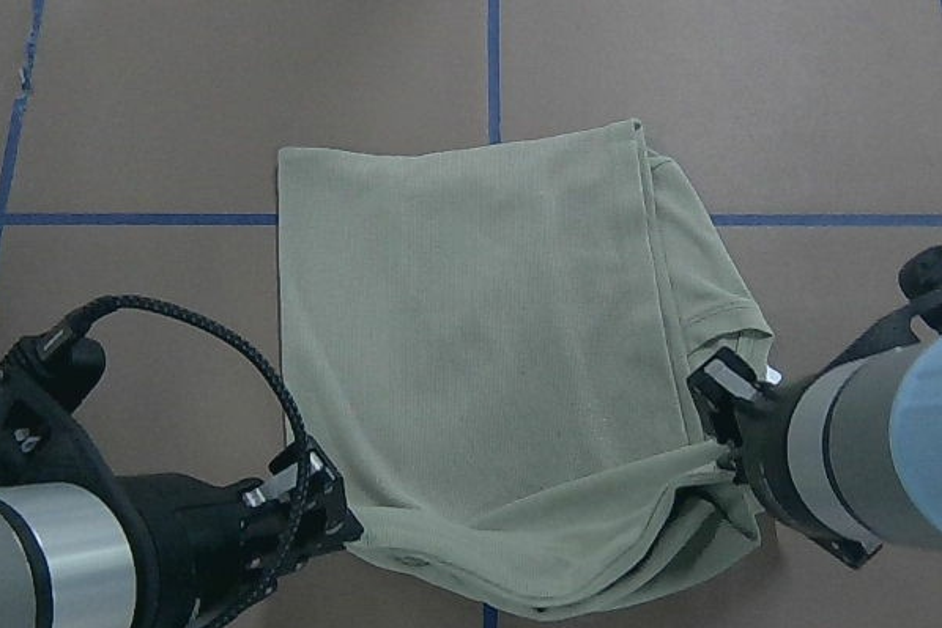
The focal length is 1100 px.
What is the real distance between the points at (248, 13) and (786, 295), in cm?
52.8
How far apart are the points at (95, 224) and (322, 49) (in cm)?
24.2
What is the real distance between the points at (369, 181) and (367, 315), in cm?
11.1
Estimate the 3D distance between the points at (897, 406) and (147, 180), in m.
0.721
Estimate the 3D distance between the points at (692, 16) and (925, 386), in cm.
71.0
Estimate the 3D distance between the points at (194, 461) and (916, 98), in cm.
66.4
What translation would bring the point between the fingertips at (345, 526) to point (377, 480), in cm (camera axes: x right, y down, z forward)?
-1.2, 0.1, 21.9
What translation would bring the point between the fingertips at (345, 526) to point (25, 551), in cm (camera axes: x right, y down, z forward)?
-6.8, -2.7, -22.5
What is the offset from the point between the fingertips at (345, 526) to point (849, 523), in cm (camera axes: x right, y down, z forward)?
21.8, -2.7, -16.5
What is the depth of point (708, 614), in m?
0.789
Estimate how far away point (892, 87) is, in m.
0.945
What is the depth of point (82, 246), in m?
0.889
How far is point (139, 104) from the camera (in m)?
0.935
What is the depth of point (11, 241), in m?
0.889
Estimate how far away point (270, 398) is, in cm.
84.8
